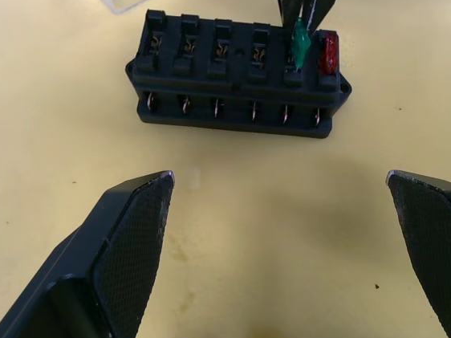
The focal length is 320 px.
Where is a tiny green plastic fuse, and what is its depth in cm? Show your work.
Location: (301, 40)
Endpoints: (300, 18), (300, 68)
Apparent size = 68 - 18 = 50 px
Physical size ~ 1.9 cm
Distance from the camera = focal length * physical size / apparent size = 320 * 1.9 / 50 = 12.2 cm
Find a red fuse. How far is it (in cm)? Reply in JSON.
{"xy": [327, 64], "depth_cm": 12.7}
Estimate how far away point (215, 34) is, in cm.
13.4
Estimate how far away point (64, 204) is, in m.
0.130
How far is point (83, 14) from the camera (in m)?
0.171
